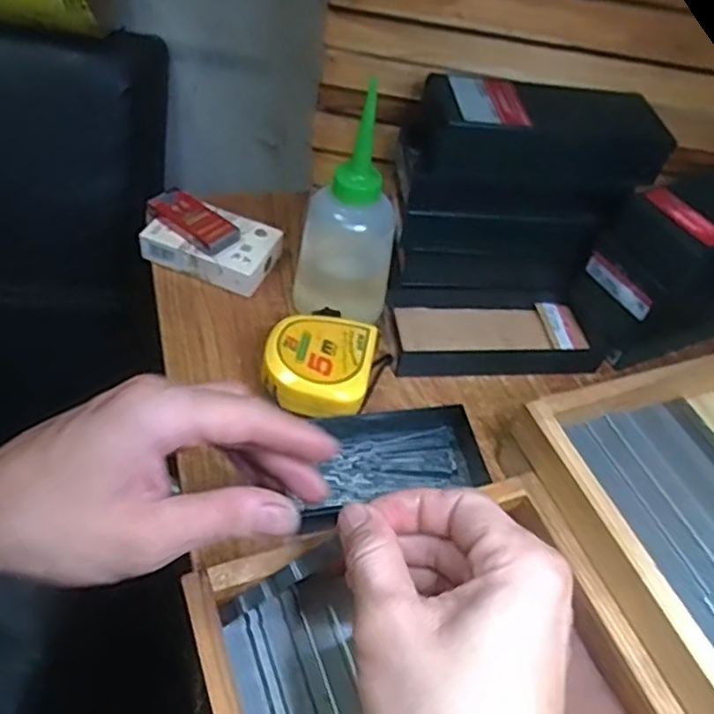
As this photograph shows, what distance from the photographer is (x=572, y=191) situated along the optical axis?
1.446 feet

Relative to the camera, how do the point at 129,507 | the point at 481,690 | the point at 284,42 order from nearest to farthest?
the point at 481,690
the point at 129,507
the point at 284,42

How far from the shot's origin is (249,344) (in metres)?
0.462

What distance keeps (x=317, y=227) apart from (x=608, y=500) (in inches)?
9.58

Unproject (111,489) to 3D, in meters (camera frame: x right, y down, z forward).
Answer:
(-0.093, 0.050, 0.258)

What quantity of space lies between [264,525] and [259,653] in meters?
0.086

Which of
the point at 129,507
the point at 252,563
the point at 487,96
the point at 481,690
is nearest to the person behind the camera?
the point at 481,690

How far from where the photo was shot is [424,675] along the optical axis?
21.7 cm

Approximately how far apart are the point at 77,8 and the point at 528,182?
0.412 metres

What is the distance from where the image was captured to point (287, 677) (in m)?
0.324

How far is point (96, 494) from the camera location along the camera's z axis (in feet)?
0.840

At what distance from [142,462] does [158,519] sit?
2.3 cm

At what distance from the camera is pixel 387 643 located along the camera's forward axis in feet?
0.750

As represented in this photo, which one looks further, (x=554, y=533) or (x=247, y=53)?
(x=247, y=53)

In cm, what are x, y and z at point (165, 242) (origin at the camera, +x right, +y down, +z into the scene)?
(-13.8, -8.2, 48.9)

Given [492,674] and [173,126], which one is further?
[173,126]

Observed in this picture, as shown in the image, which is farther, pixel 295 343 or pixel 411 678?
pixel 295 343

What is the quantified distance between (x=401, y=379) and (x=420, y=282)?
74 mm

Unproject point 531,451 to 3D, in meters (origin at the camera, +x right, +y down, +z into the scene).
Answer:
(0.098, 0.053, 0.381)

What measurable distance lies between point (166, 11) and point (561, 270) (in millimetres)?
458

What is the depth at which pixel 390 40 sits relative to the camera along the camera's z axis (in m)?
0.444

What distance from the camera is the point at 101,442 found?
25.7 cm

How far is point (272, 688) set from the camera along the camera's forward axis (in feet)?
1.047
